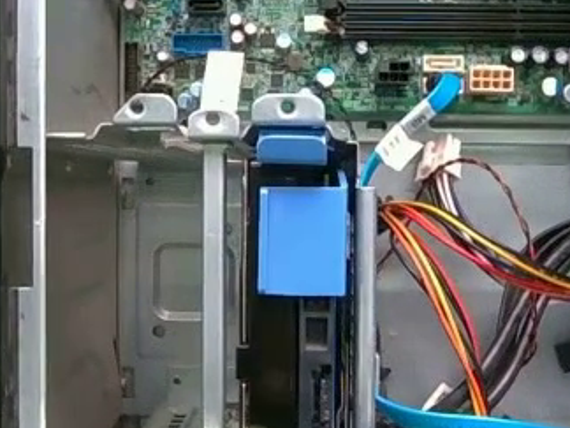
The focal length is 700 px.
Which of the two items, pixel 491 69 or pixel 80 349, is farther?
pixel 491 69

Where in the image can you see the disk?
[301,300]

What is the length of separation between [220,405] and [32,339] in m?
0.048

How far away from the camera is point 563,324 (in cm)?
32.3

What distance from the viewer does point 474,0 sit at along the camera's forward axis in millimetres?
300

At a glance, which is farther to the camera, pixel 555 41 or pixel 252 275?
pixel 555 41

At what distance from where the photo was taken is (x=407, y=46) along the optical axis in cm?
30.4

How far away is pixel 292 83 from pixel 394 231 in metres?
0.083

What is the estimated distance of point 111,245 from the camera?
31.4 cm

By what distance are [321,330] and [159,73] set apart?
15.3 centimetres

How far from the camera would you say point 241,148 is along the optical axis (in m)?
0.172

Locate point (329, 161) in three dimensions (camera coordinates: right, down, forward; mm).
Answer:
(11, -13, 174)

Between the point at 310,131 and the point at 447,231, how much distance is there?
106mm

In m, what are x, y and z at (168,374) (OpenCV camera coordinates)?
(-0.055, 0.075, 0.328)

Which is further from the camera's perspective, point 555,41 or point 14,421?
point 555,41

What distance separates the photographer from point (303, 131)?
0.167 metres

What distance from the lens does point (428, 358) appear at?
32.5 centimetres

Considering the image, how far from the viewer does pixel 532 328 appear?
0.259 m
